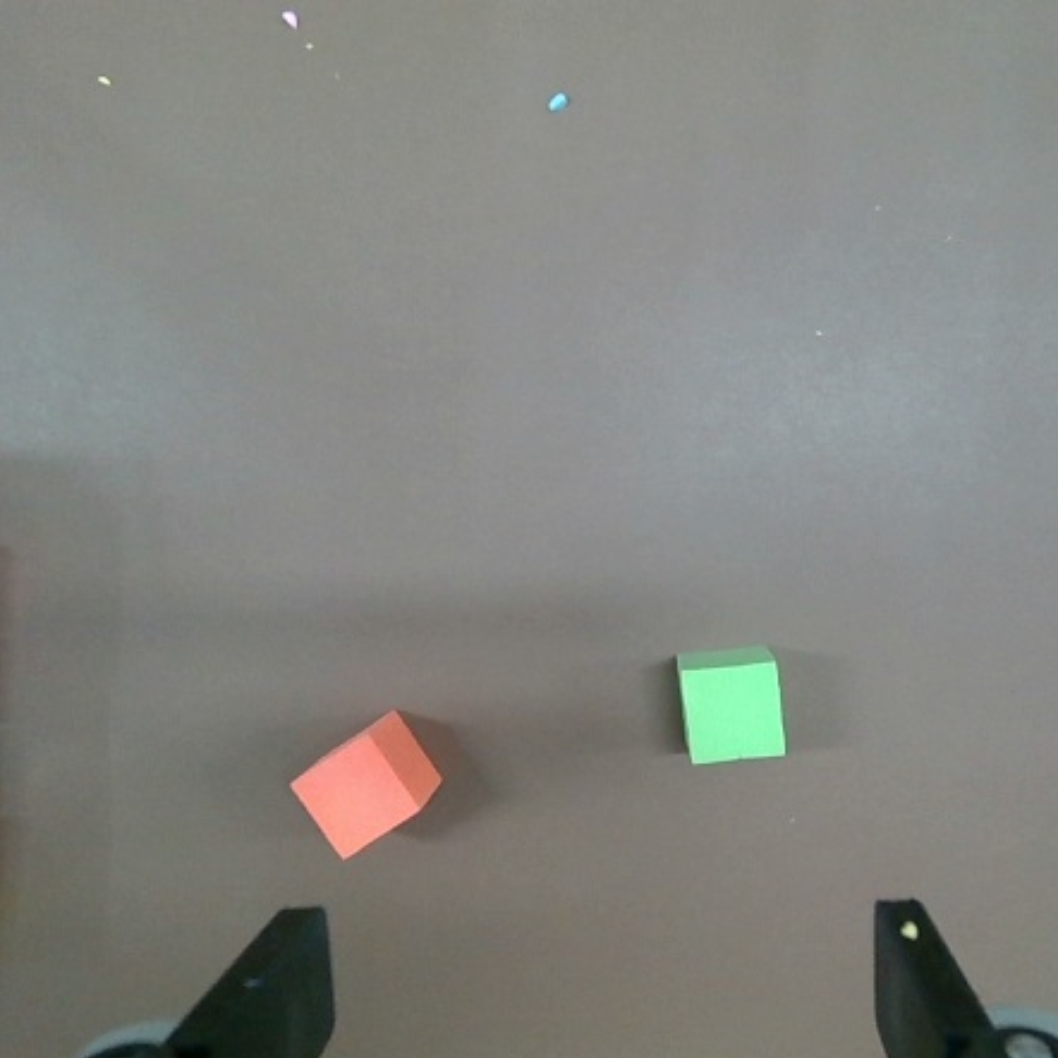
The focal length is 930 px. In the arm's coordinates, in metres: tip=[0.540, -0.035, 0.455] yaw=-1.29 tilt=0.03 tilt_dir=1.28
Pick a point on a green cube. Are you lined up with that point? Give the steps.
Green cube: at (733, 700)
Spot straight below the gripper: (662, 600)
Offset right in the picture ≈ 0.044 m
Offset up in the picture ≈ -0.054 m
Picture right, in the arm's axes = (cos(yaw), sin(yaw)) = (cos(-1.29), sin(-1.29)) = (0.277, -0.961)
Picture up, in the arm's axes = (-sin(yaw), cos(yaw)) = (0.961, 0.277)
Move = offset right · picture right + offset up · picture up = 0.044 · (0.277, -0.961) + (-0.054) · (0.961, 0.277) = (-0.040, -0.057) m
Goal = tip + move = (0.540, -0.035) + (-0.040, -0.057) = (0.500, -0.092) m
Length of the move = √((-0.040)² + (-0.057)²) = 0.070 m
Lined up (within 0.02 m)? 0.070 ≥ 0.02, so no
